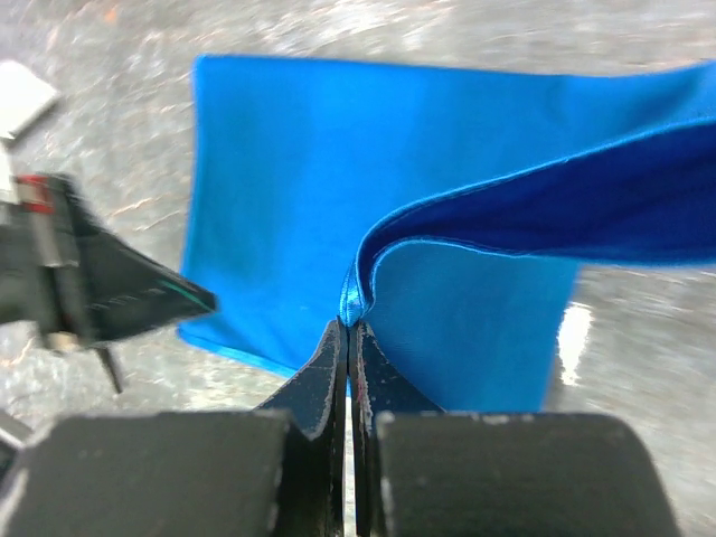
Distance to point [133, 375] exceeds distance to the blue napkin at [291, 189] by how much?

7.8 cm

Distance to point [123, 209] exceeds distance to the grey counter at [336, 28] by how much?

8.9 cm

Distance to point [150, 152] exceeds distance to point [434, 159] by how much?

9.1 cm

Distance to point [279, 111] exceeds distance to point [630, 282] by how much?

7.7 cm

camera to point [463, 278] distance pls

28.6 cm

